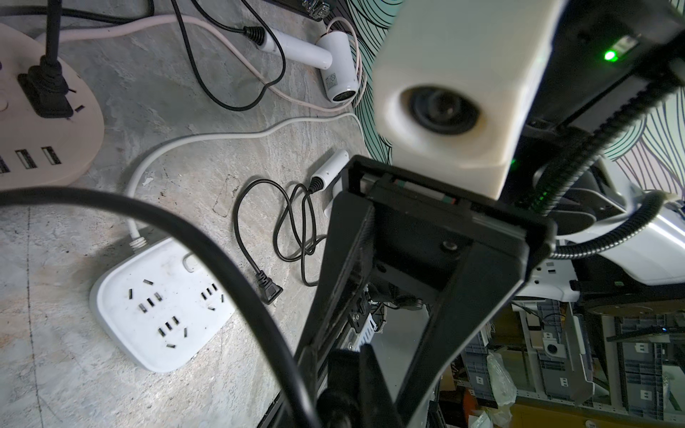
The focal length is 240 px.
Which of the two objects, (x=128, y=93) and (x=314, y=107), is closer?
(x=128, y=93)

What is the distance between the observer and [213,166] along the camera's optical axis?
0.299 metres

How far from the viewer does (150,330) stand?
0.198 metres

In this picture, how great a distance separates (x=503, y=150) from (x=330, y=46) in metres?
0.537

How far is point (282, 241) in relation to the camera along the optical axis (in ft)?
1.206

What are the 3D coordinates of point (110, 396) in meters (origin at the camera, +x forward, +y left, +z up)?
(0.193, 0.184, -0.135)

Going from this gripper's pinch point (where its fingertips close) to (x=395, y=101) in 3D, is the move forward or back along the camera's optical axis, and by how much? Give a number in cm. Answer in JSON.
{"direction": "back", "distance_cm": 3.0}

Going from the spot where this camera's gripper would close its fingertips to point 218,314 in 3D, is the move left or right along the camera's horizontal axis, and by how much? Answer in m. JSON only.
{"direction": "left", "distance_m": 0.121}

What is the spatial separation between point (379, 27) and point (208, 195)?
60.5 centimetres

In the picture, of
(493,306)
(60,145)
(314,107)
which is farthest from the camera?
(314,107)

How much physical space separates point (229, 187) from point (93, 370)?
200mm

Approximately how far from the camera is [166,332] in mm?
206

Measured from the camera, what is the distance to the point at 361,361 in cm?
8.0

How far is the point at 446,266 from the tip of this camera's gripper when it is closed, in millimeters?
65

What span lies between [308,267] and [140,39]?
33.5 centimetres

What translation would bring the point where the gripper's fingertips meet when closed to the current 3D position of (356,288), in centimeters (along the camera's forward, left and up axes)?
(3.8, -1.0, 1.4)

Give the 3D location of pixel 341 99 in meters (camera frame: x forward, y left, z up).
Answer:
(0.559, -0.010, 0.260)

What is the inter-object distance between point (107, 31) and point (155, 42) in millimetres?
47

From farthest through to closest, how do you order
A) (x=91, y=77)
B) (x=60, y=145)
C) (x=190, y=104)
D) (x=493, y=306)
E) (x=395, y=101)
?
1. (x=190, y=104)
2. (x=91, y=77)
3. (x=60, y=145)
4. (x=493, y=306)
5. (x=395, y=101)

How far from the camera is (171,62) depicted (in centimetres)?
27.8

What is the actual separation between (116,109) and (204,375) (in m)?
0.262

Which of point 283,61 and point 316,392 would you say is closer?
point 316,392

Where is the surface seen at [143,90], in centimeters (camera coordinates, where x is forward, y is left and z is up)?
(25.0, 20.2, 12.6)

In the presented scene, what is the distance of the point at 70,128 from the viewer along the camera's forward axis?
0.591 feet

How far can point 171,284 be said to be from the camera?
0.216 metres

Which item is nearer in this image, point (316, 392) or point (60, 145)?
point (316, 392)

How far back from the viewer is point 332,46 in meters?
0.496
